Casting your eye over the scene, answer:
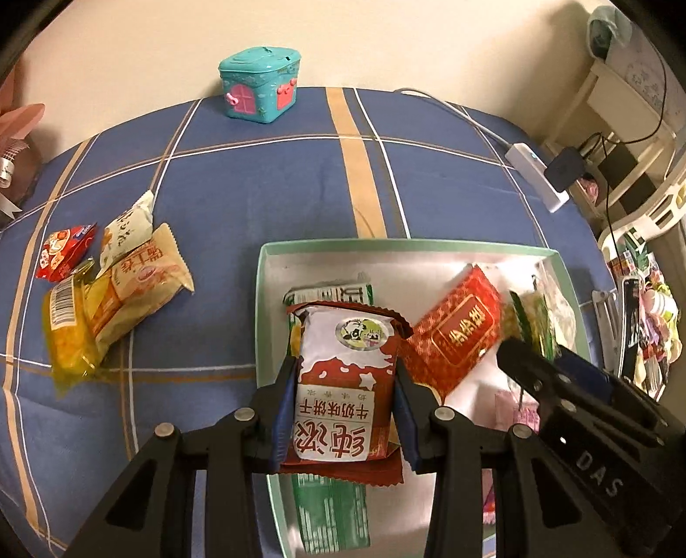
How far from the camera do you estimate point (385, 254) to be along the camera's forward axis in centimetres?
19.9

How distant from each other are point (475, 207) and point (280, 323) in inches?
9.16

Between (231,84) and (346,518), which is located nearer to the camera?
(346,518)

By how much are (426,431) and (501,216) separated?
27.7 centimetres

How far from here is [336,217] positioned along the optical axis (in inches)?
8.82

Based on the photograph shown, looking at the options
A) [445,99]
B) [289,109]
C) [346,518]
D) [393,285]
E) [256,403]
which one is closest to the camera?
[256,403]

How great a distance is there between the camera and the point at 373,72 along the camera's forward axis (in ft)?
1.073

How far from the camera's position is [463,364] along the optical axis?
17.1cm

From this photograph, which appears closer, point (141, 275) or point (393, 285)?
point (141, 275)

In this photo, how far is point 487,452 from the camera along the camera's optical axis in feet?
0.193

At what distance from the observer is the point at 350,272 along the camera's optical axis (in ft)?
0.655

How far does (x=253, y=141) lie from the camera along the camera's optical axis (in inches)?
10.10

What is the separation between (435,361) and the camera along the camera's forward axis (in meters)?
0.169

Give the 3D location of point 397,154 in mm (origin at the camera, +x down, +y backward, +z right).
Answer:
(-139, -273, 60)

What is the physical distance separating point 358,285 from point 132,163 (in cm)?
30.8

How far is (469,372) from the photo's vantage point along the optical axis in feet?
0.557

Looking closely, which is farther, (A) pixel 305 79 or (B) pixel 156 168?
(A) pixel 305 79

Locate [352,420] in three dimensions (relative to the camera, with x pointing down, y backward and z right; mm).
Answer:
(53, -91, 4)

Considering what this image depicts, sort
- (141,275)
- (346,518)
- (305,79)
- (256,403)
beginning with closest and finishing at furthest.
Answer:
(256,403)
(346,518)
(141,275)
(305,79)

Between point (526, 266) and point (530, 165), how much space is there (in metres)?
0.186

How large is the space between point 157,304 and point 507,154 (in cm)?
47.1

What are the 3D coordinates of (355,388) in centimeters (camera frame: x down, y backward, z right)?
(4.1, -9.6, 0.5)

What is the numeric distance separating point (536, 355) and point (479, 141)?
14.02 inches
